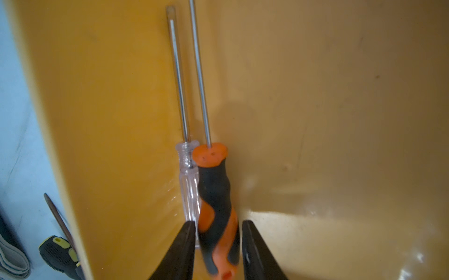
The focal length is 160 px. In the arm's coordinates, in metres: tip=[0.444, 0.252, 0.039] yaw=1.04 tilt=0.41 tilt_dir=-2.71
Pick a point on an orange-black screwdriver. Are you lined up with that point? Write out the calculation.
Orange-black screwdriver: at (215, 194)
Going straight down, the gripper lands at: (220, 229)
Error right in the picture ≈ 0.000 m
Error up in the picture ≈ 0.026 m
Picture right, in the arm's axes = (cos(yaw), sin(yaw)) = (cos(1.04), sin(1.04)) = (0.506, 0.862)
Picture up, in the arm's axes = (-sin(yaw), cos(yaw)) = (-0.862, 0.506)
Move = error right × picture right + error up × picture up = 0.000 × (0.506, 0.862) + 0.026 × (-0.862, 0.506) = (-0.022, 0.013) m
Goal = tip + move = (0.444, 0.252) + (-0.022, 0.013) = (0.422, 0.265) m
Distance to move = √((-0.022)² + 0.013²) = 0.026 m
Lined up (within 0.02 m)? 0.026 ≥ 0.02, so no
